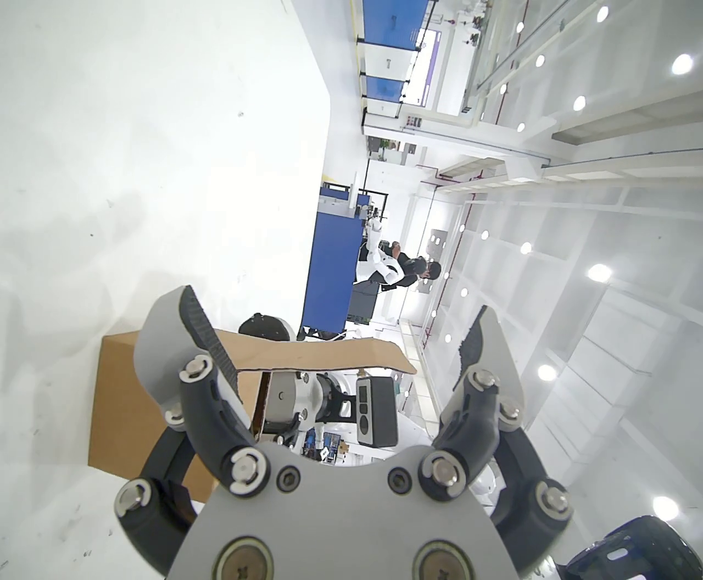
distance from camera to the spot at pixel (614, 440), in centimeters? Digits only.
351.9

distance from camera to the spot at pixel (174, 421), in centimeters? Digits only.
7.5

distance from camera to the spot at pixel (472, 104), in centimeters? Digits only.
553.0

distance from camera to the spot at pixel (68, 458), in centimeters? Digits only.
12.7

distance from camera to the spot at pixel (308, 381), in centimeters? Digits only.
30.1

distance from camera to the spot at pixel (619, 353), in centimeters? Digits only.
369.0

